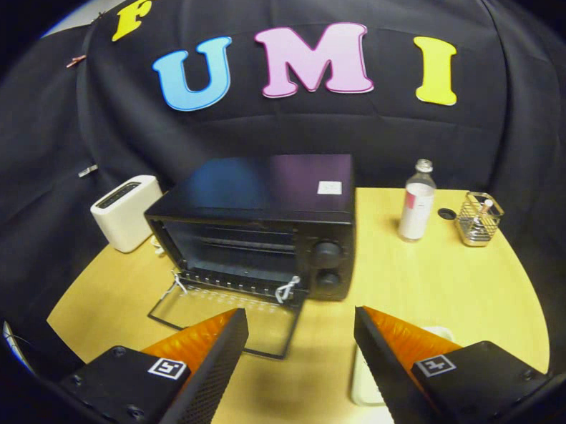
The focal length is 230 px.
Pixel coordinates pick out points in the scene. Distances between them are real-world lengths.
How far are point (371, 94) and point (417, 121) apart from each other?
0.616 feet

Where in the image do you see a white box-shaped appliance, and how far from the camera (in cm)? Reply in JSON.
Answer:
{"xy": [126, 212], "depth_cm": 54.4}

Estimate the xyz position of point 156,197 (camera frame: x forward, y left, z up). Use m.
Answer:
(0.639, 0.385, 0.051)

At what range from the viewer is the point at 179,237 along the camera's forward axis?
1.353 ft

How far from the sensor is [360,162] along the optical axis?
0.762 metres

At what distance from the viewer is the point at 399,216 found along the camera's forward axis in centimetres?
53.8

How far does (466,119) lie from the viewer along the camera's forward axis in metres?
0.566

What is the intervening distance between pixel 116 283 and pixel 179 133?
0.654 meters

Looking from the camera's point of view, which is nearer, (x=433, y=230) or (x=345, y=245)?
(x=345, y=245)

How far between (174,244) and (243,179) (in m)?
0.191

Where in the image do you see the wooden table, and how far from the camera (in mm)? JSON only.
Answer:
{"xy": [422, 287], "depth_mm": 342}

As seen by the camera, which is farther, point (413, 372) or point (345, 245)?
point (345, 245)

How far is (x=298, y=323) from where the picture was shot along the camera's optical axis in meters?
0.339

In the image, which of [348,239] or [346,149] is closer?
[348,239]

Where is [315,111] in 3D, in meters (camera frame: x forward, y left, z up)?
(0.686, -0.098, 0.373)

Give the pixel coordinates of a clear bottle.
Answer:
(417, 202)

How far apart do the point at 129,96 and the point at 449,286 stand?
1223 mm

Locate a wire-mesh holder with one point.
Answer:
(477, 220)

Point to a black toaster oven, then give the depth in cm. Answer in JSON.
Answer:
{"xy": [265, 226], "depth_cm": 28.6}

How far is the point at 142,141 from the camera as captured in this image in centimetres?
81.1

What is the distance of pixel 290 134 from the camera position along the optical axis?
0.752m

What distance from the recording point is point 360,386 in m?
0.211

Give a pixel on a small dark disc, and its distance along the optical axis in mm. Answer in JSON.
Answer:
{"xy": [446, 213], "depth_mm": 516}
